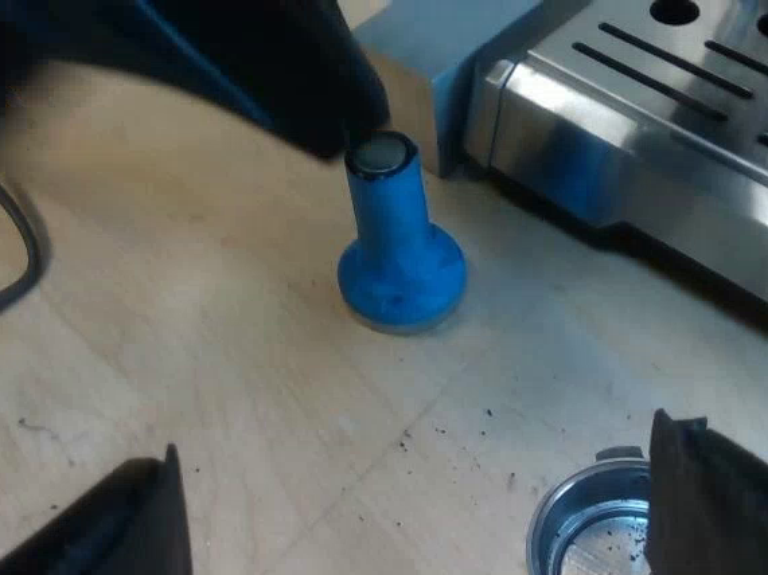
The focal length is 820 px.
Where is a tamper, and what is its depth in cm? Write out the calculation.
Position in the image: (401, 242)
Edge pixels: (402, 133), (402, 331)
Span in pixels = 331 − 133 = 198 px
Real span ≈ 7.5 cm
Distance from the camera = focal length × real span / span in pixels = 820 × 7.5 / 198 = 31.1 cm
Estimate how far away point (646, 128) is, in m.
0.294
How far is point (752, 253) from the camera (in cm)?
27.7
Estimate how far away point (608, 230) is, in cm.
34.0
